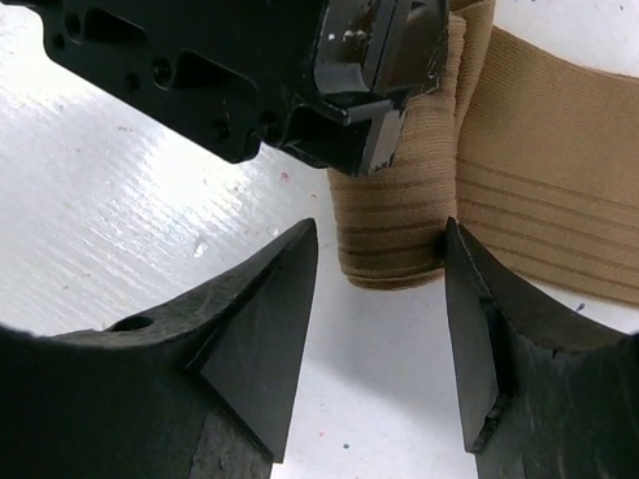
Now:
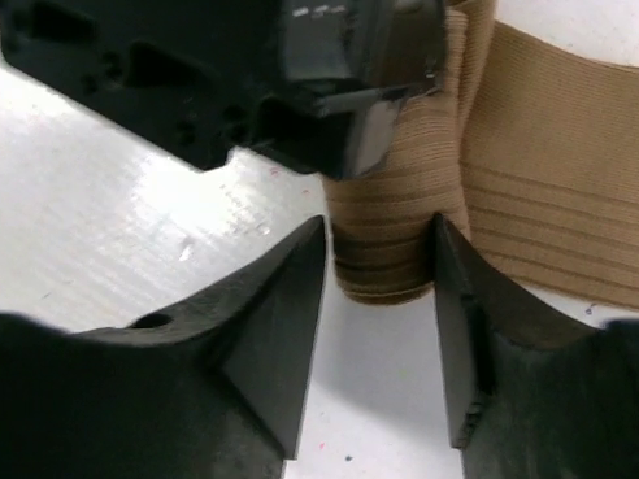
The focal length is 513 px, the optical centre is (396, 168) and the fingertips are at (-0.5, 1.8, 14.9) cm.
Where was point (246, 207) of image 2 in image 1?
[256, 209]
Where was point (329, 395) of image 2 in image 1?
[330, 380]
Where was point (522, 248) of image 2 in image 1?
[512, 241]
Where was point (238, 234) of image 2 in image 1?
[248, 234]
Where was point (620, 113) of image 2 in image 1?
[608, 118]
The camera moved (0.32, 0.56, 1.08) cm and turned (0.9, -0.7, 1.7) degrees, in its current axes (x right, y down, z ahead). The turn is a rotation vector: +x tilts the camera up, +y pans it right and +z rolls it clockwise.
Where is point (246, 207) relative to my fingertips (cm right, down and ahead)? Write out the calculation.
In image 1: (256, 209)
Lens distortion: small
Corrected for the turn = (256, 209) rotated by (-0.9, 0.7, -1.7) degrees = (264, 221)
Disparity in x = 264 - 246 = 18 px
Pixels from centre = 264 - 396 = -132 px
Depth = (focal length * move right - pixels from centre * move ahead) / disparity = (513 * 0.32 - (-132) * 1.08) / 18 = (164.16 - (-142.56)) / 18 = 306.72 / 18 = 17.0 cm
Right of the camera = (x - centre x) * depth / focal length = (246 - 396) * 17.0 / 513 = -5.0 cm
Down from the camera = (y - centre y) * depth / focal length = (207 - 168) * 17.0 / 513 = 1.3 cm
From the fingertips = (right, down, depth) - fingertips = (-5.0, 1.3, 17.0) - (-0.5, 1.8, 14.9) = (-4.5, -0.5, 2.1) cm
Between the fingers? no
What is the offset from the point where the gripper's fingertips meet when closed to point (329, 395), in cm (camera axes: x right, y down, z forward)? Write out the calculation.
In image 1: (330, 380)
Lens distortion: small
Corrected for the turn = (330, 380) rotated by (-0.9, 0.7, -1.7) degrees = (342, 391)
Disparity in x = 342 - 329 = 13 px
Pixels from centre = 342 - 396 = -54 px
Depth = (focal length * move right - pixels from centre * move ahead) / disparity = (513 * 0.32 - (-54) * 1.08) / 13 = (164.16 - (-58.32)) / 13 = 222.48 / 13 = 17.1 cm
Right of the camera = (x - centre x) * depth / focal length = (329 - 396) * 17.1 / 513 = -2.2 cm
Down from the camera = (y - centre y) * depth / focal length = (395 - 168) * 17.1 / 513 = 7.6 cm
From the fingertips = (right, down, depth) - fingertips = (-2.2, 7.6, 17.1) - (-0.5, 1.8, 14.9) = (-1.7, 5.8, 2.2) cm
Between the fingers? no
